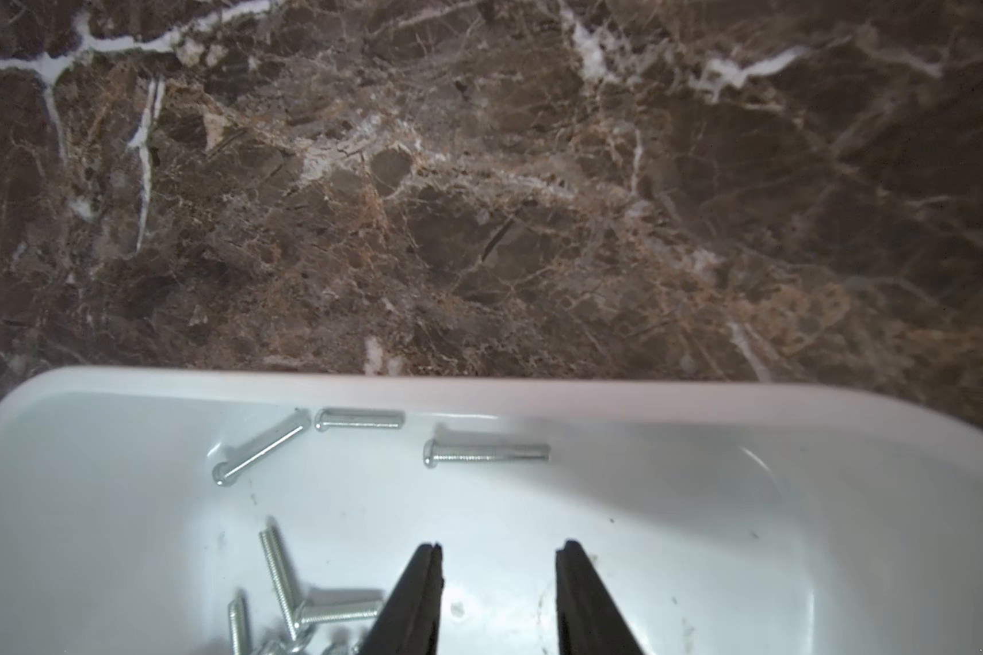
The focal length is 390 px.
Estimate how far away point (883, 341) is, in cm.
11.2
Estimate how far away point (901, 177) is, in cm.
11.1
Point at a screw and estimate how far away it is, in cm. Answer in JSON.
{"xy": [436, 451], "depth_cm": 13.9}
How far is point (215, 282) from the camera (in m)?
0.166
